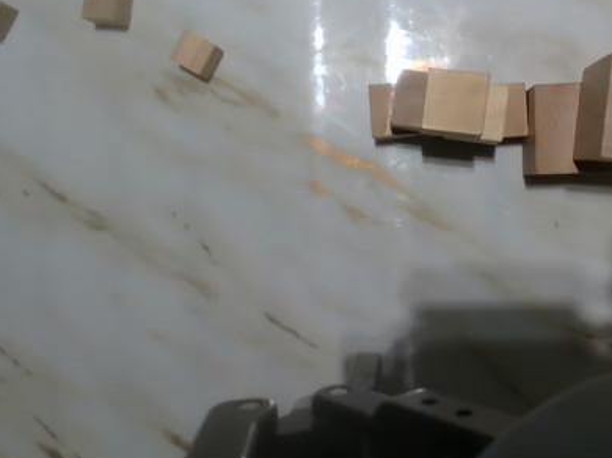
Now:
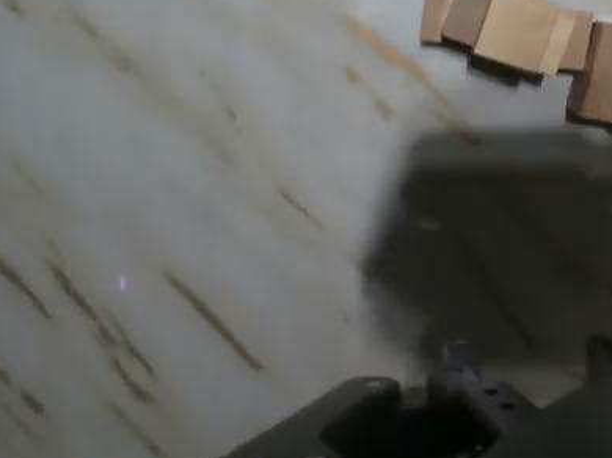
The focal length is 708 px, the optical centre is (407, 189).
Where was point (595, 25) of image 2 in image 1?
[529, 92]
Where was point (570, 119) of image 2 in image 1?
[529, 185]
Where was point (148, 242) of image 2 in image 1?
[140, 397]
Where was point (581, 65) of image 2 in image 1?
[525, 130]
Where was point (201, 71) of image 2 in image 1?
[171, 213]
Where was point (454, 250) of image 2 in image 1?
[449, 337]
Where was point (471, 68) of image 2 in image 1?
[426, 157]
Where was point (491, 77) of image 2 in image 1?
[447, 161]
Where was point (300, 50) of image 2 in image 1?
[263, 174]
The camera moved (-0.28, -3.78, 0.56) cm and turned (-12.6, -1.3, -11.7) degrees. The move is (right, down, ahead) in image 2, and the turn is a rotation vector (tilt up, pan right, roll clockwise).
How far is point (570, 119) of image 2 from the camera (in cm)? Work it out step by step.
In image 1: (529, 185)
Lens distortion: small
With the camera's turn undone = (529, 185) rotated by (12.6, 1.3, 11.7) degrees = (563, 55)
Shift in y = 55 - 119 = -64 px
Pixels from centre = 55 - 189 = -134 px
Depth = (focal length × move down - pixels from centre × move ahead) / shift = (708 × (-3.78) - (-134) × 0.56) / (-64) = (-2676.24 - (-75.04)) / (-64) = -2601.2 / (-64) = 40.6 cm
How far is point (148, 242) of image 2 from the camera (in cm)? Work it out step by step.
In image 1: (140, 397)
Lens distortion: small
With the camera's turn undone = (140, 397) rotated by (12.6, 1.3, 11.7) degrees = (146, 182)
Shift in y = 182 - 242 = -60 px
Pixels from centre = 182 - 189 = -7 px
Depth = (focal length × move down - pixels from centre × move ahead) / shift = (708 × (-3.78) - (-7) × 0.56) / (-60) = (-2676.24 - (-3.92)) / (-60) = -2672.32 / (-60) = 44.5 cm
